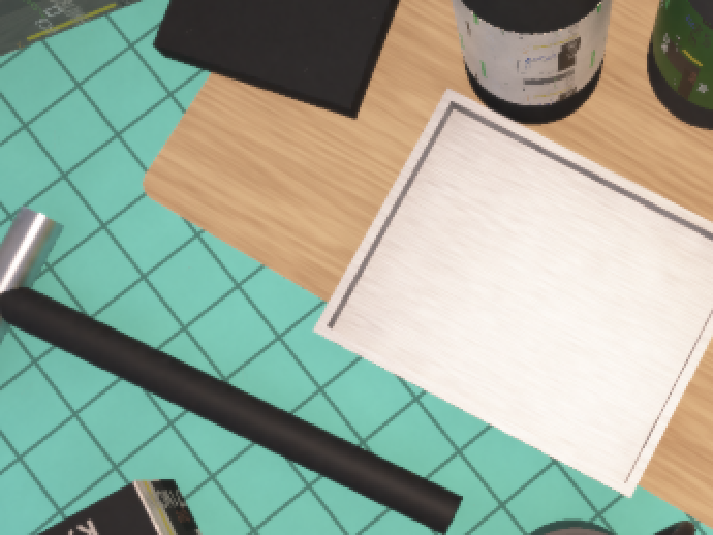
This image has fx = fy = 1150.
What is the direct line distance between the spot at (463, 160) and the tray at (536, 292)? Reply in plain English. ~0.095 metres
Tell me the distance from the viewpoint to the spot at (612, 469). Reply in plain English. Somewhere near 0.675 metres.
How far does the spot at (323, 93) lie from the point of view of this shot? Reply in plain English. Estimated at 0.722 metres.
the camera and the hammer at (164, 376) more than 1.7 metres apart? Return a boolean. false
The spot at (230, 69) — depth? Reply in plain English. Roughly 0.734 metres from the viewpoint.
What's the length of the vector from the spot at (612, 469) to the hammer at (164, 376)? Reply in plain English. That's roughly 0.271 metres.
